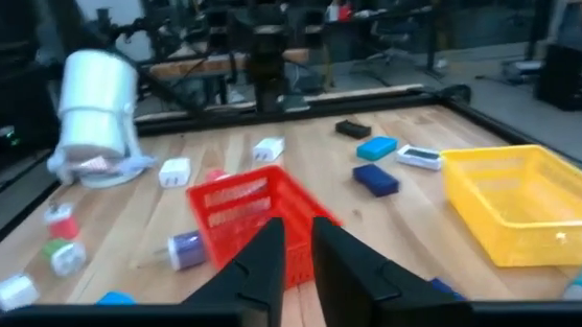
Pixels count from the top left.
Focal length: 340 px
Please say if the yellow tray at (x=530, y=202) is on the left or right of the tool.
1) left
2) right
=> 2)
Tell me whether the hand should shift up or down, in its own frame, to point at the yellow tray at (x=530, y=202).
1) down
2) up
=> 1)
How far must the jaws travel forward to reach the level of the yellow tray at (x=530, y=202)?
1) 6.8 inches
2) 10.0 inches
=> 2)
